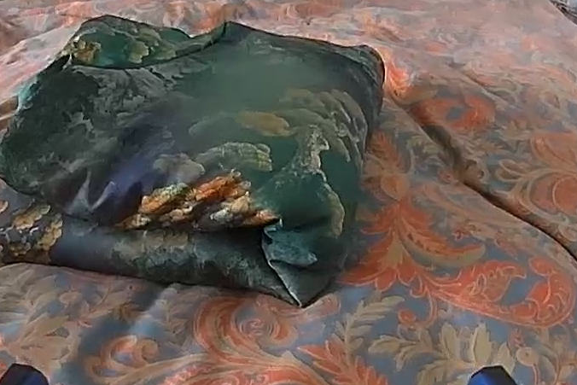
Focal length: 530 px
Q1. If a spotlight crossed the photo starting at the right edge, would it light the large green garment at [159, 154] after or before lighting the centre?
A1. after

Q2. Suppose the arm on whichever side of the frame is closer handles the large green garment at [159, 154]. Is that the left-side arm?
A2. yes

